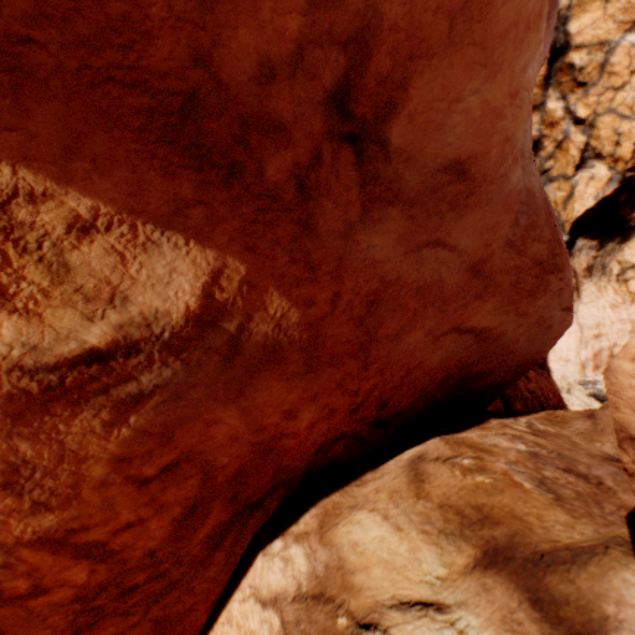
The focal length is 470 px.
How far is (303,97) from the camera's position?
3.40 metres

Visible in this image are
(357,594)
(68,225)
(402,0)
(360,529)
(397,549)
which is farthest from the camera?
(360,529)

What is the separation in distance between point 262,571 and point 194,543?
71cm

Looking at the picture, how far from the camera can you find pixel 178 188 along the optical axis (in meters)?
3.29

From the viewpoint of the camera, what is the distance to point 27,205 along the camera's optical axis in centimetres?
294

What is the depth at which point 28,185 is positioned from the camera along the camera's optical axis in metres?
2.91

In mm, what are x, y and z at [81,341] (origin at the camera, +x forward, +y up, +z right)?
(3319, -137, -1553)

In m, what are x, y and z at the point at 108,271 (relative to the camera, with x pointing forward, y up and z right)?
(3.24, 0.33, -1.37)

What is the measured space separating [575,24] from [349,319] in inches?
861

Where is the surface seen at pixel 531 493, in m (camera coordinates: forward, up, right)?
(4.23, -1.54, 1.92)

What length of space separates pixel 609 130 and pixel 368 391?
20.5 metres

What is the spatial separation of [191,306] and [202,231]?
55cm

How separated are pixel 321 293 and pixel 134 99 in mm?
2047

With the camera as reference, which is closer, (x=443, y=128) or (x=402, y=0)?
(x=402, y=0)

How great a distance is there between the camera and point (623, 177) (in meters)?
19.2

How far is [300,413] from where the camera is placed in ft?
15.4

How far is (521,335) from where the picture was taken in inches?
270

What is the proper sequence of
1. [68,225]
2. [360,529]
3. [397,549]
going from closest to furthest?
[68,225] → [397,549] → [360,529]

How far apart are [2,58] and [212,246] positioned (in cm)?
161

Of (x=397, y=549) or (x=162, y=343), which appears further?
(x=397, y=549)

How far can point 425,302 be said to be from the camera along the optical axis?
5124mm

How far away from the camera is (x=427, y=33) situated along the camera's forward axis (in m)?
3.55

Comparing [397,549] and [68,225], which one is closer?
[68,225]
